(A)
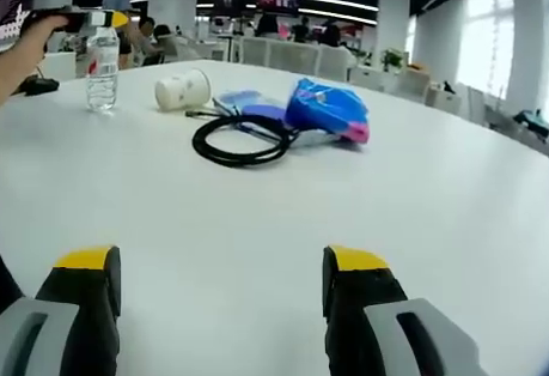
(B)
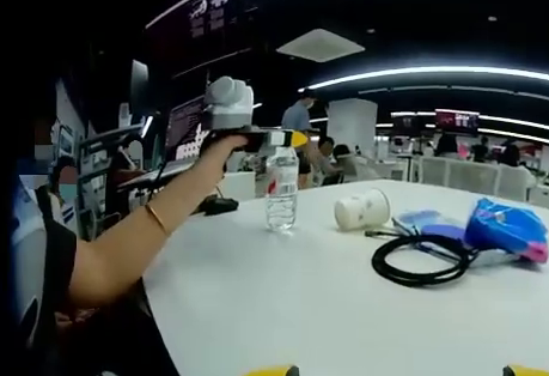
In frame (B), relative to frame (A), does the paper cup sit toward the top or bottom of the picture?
Bottom

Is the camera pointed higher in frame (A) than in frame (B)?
No

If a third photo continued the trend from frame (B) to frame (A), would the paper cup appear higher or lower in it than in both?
Higher

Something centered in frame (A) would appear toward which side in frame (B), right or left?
Right

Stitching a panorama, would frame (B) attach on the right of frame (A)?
No

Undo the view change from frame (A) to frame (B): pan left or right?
Right

